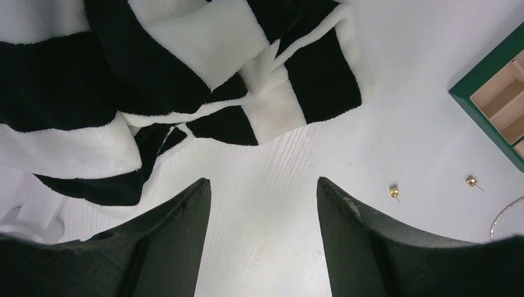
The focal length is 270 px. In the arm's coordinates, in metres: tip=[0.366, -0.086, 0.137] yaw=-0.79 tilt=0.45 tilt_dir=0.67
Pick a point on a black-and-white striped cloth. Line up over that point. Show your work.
Black-and-white striped cloth: pixel (135, 75)
Spot straight below the gripper: (256, 118)
Offset right in the image ≈ -0.072 m
Offset up in the image ≈ 0.054 m
Image right, in the arm's axes = (cos(yaw), sin(yaw)) = (cos(-0.79), sin(-0.79)) = (0.704, -0.710)
Image up, in the arm's axes = (-sin(yaw), cos(yaw)) = (0.710, 0.704)
Move = offset right × image right + offset up × image up = -0.072 × (0.704, -0.710) + 0.054 × (0.710, 0.704) = (-0.012, 0.089) m
Goal = tip + move = (0.366, -0.086) + (-0.012, 0.089) = (0.354, 0.003) m
Length of the move = √((-0.012)² + 0.089²) = 0.090 m
Lined up before the move (within 0.02 m)? 0.090 ≥ 0.02, so no
